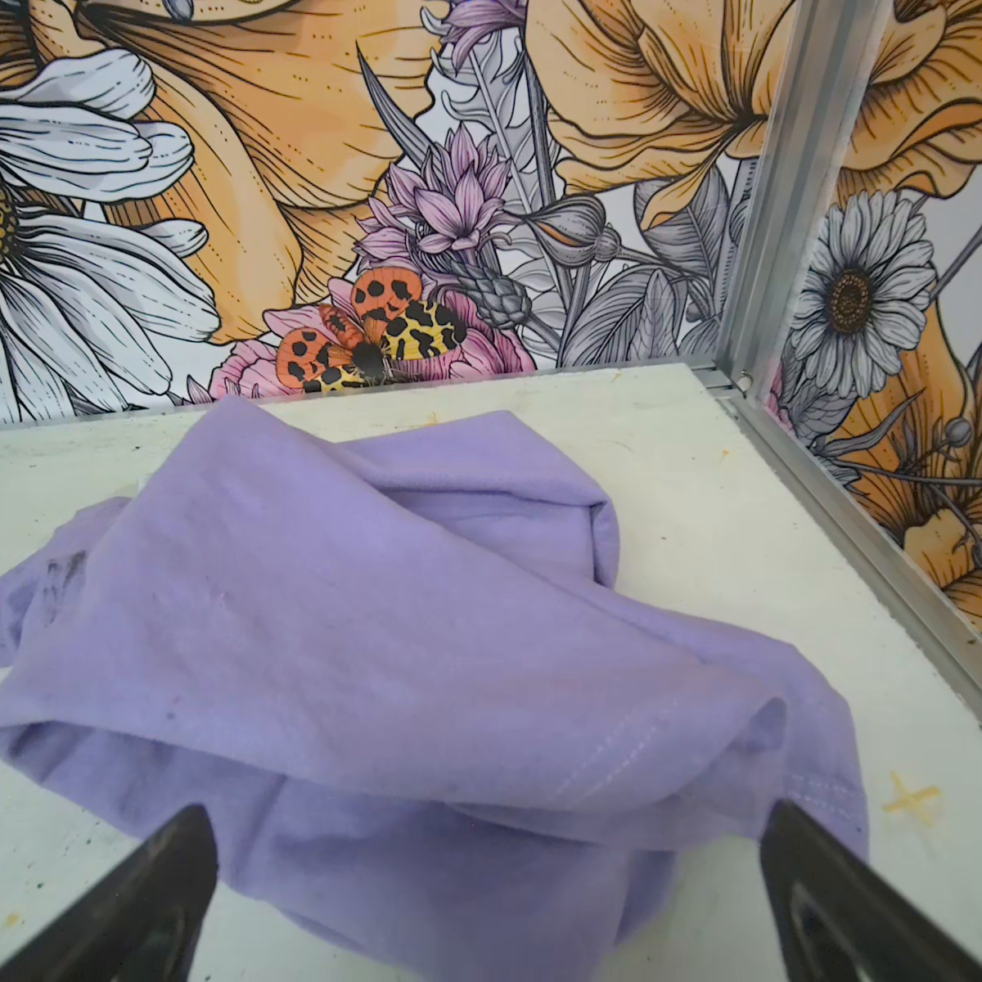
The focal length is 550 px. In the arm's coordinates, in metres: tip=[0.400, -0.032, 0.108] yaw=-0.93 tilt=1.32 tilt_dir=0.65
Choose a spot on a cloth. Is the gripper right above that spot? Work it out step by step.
Cloth: at (335, 642)
Spot straight below the gripper: (493, 945)
Gap right in the image: about -0.046 m
Gap up in the image: about 0.064 m
Image right, in the arm's axes = (cos(yaw), sin(yaw)) = (cos(-0.93), sin(-0.93)) = (0.598, -0.802)
Image up, in the arm's axes = (-sin(yaw), cos(yaw)) = (0.802, 0.598)
Move = gap right * image right + gap up * image up = -0.046 * (0.598, -0.802) + 0.064 * (0.802, 0.598) = (0.024, 0.075) m
Target = tip + move = (0.400, -0.032) + (0.024, 0.075) = (0.424, 0.043) m
Distance to move = sqrt(0.024^2 + 0.075^2) = 0.079 m
Lined up (within 0.02 m)? 0.079 >= 0.02, so no
